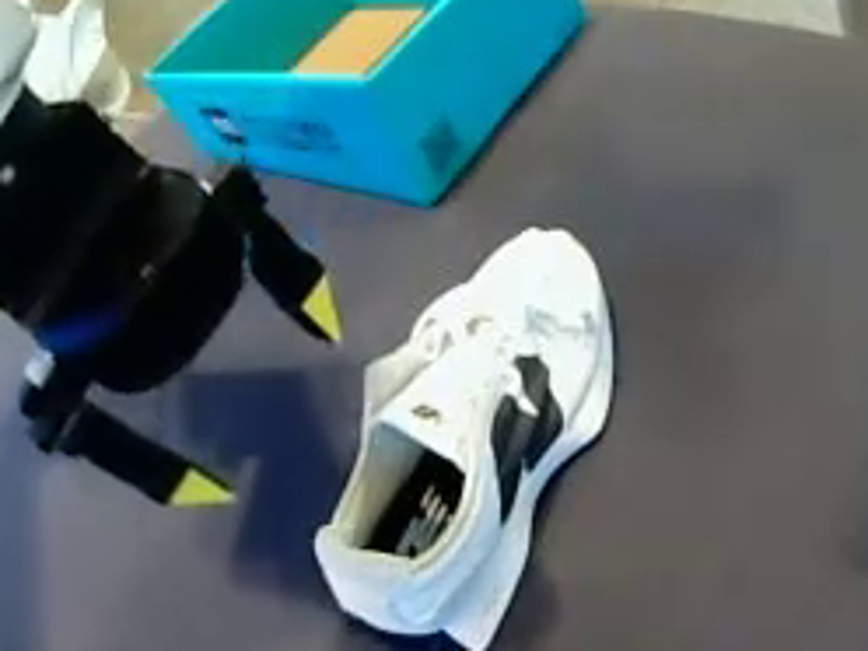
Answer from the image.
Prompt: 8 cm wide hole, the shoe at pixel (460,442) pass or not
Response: No

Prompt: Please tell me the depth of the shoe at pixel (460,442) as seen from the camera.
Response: Around 38.0 cm

